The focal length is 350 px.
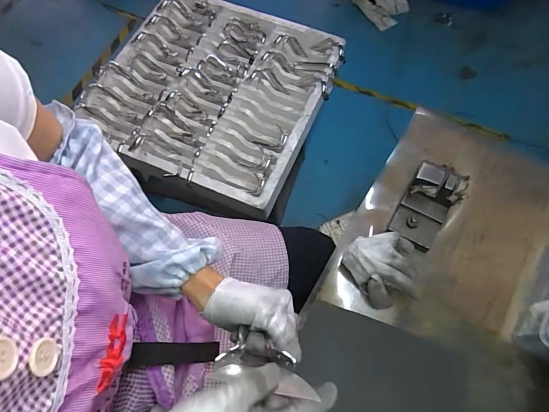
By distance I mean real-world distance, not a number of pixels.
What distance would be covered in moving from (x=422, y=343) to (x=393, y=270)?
0.113 metres

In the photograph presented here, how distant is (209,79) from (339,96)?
2.550 feet

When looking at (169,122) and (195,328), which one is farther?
(169,122)

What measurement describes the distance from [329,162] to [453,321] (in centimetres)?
113.1

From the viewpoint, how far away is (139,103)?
941 mm

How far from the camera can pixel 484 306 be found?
476 millimetres

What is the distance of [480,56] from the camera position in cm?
179.0

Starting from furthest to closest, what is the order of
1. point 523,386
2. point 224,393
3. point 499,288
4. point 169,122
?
1. point 169,122
2. point 499,288
3. point 523,386
4. point 224,393

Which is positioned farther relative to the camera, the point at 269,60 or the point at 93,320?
the point at 269,60

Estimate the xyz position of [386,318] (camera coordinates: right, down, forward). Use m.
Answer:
(0.148, 0.149, 0.468)

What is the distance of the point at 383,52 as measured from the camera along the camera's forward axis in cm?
187.2

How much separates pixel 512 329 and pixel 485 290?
0.056m

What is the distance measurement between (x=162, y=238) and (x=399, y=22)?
1968 mm

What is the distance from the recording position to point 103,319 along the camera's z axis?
25.1 centimetres

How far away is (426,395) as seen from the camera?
43.9 cm

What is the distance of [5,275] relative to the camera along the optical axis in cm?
19.3

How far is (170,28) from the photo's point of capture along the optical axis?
3.379 ft

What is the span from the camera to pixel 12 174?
0.208m

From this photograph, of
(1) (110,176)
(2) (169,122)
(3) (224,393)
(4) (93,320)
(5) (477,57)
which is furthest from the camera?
(5) (477,57)

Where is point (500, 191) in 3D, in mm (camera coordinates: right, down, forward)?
(353, -23, 552)

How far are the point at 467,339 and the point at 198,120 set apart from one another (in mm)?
743

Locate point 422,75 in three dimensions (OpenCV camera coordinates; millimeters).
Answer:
(774, -685, 1849)

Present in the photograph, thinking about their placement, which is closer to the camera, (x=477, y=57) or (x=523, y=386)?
(x=523, y=386)
